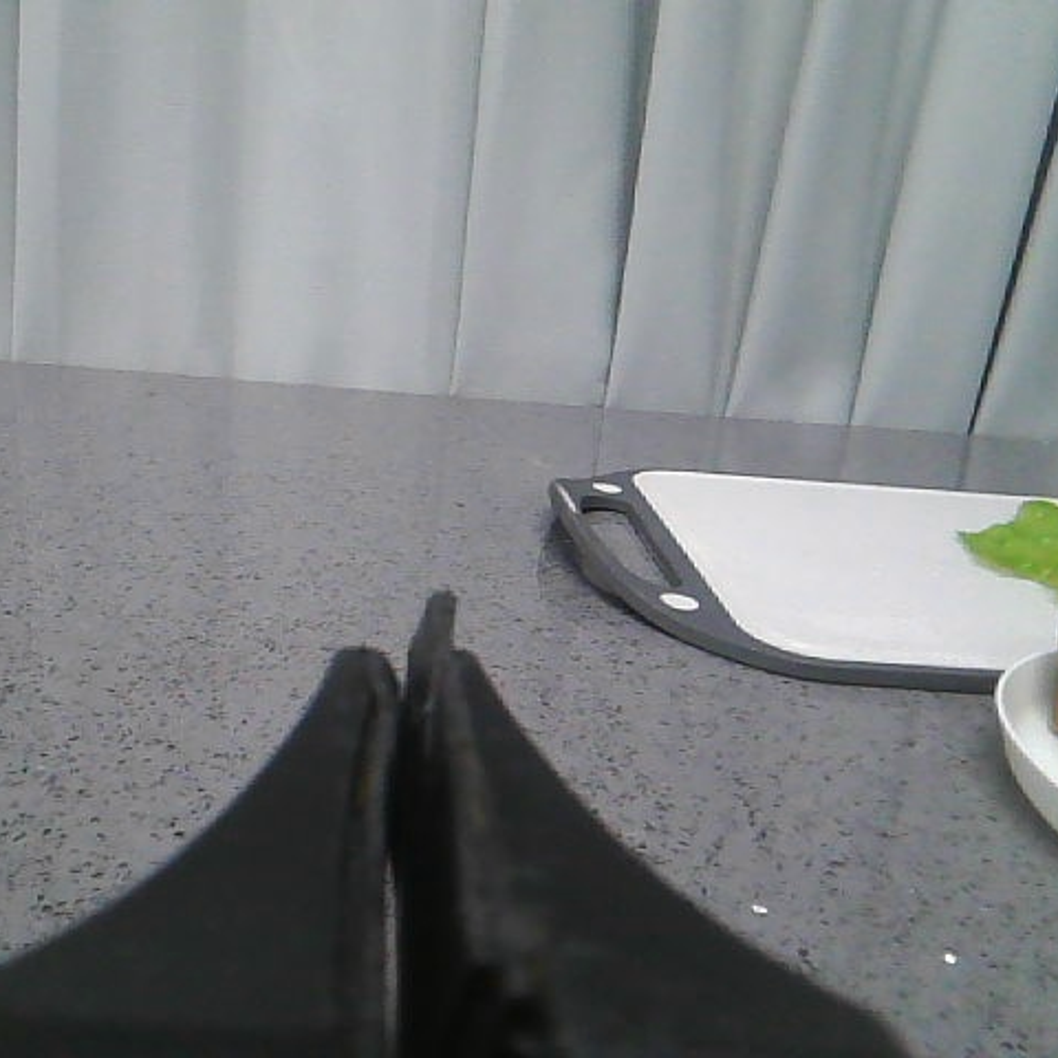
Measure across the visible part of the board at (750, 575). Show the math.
Physical size ≈ 20.9 cm
Edges: (579, 563), (1056, 599)
Size in the image = √((1056 − 579)² + (599 − 563)²) = 478 px
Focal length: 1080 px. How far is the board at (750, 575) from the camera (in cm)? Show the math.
Distance = focal length × physical size / size in the image = 1080 × 20.9 / 478 = 47.2 cm
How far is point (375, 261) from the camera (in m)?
0.76
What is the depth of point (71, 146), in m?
0.73
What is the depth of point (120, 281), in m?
0.76
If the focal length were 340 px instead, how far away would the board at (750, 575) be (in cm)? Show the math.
Distance = focal length × physical size / size in the image = 340 × 20.9 / 478 = 14.9 cm
